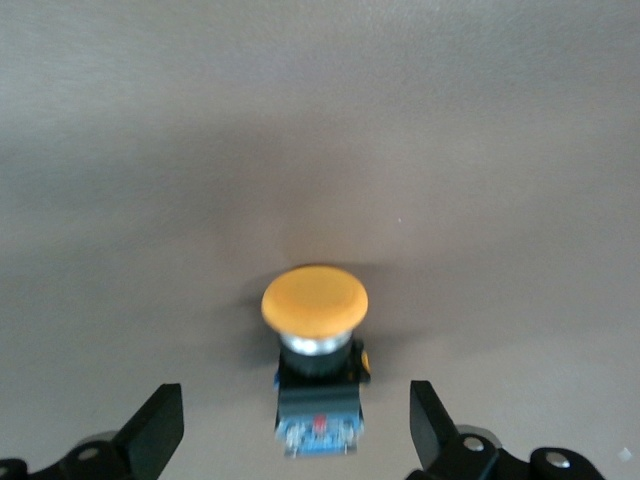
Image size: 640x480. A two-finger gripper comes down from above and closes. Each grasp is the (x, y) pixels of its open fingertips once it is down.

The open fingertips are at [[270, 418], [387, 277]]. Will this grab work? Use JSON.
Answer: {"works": true}

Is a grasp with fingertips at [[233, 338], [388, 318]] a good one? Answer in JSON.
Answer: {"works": true}

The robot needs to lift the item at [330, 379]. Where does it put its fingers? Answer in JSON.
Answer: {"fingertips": [[251, 358], [390, 346]]}

